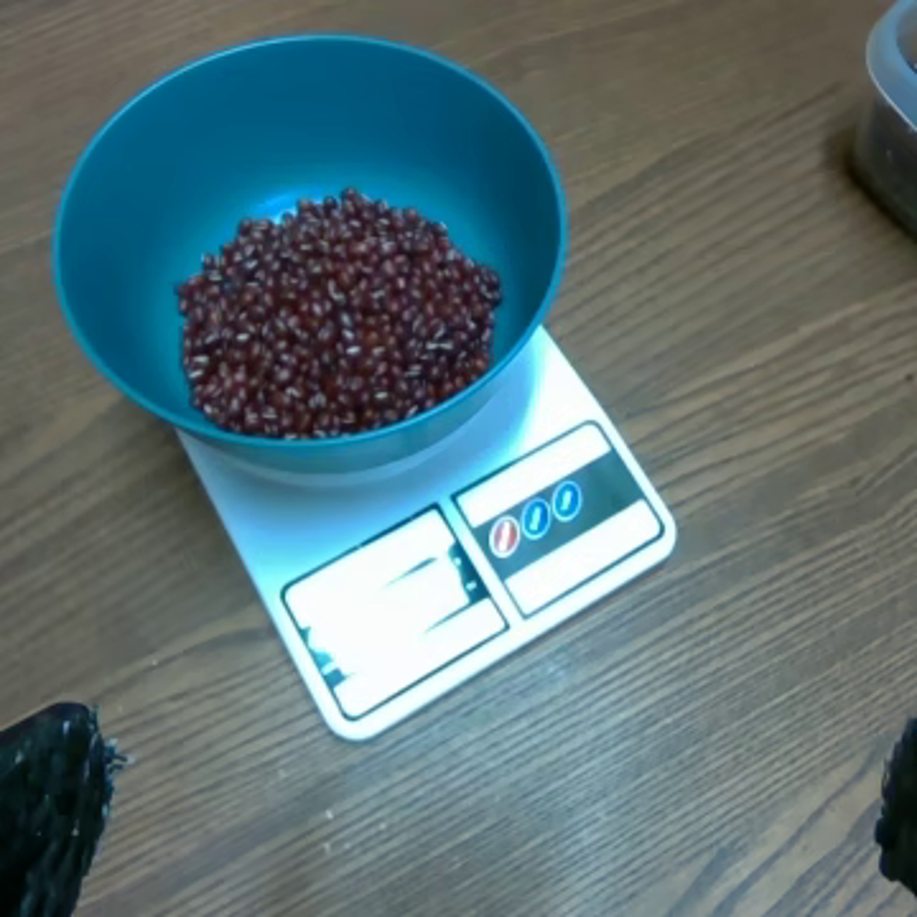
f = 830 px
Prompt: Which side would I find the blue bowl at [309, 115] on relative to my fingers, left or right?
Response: left

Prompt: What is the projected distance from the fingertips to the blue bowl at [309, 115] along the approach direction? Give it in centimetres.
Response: 28.2

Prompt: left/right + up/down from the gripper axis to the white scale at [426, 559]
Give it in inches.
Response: left 1.3; down 3.9

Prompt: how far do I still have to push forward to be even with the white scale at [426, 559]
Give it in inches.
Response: 7.6

